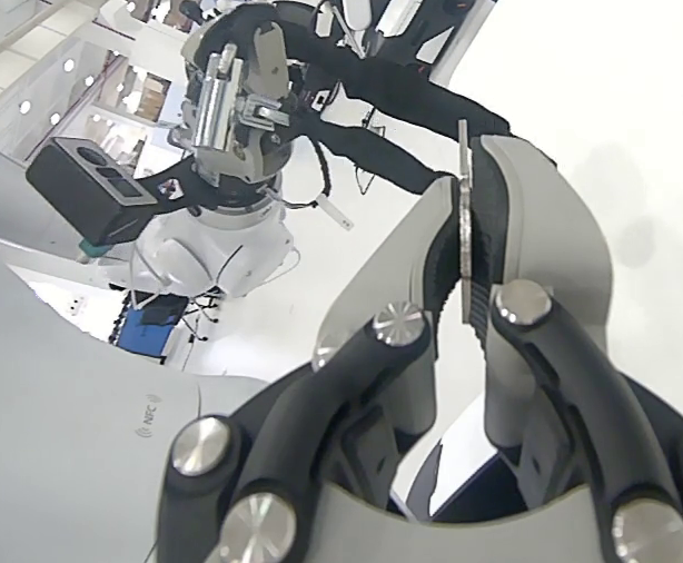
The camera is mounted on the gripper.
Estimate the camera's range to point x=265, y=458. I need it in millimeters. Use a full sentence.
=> Seen from the camera, point x=265, y=458 lies at a depth of 74 millimeters.
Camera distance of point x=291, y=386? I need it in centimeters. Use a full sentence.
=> From where the picture was taken, point x=291, y=386 is about 8.5 centimeters away.
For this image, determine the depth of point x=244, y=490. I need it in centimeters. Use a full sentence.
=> From the viewpoint of this photo, point x=244, y=490 is 7.2 centimeters away.
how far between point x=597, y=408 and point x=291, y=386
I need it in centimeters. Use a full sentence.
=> Taking depth into account, point x=597, y=408 and point x=291, y=386 are 4.3 centimeters apart.
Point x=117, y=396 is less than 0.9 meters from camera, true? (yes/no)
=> yes
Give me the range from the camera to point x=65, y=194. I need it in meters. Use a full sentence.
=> The z-distance from the camera to point x=65, y=194 is 0.324 meters.
